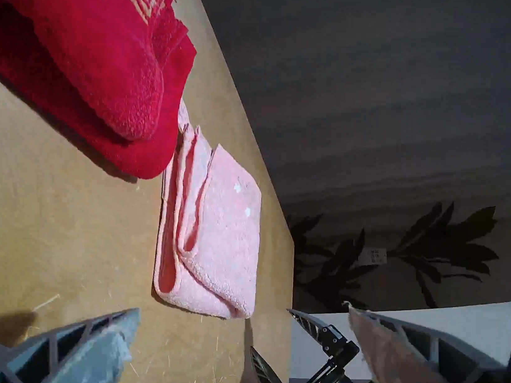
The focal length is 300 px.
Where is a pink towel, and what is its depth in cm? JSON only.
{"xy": [220, 243], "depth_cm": 32.9}
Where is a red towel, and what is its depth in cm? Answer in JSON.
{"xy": [72, 30], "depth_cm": 12.6}
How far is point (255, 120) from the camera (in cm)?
116.5
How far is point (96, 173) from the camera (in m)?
0.21
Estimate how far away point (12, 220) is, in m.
0.15
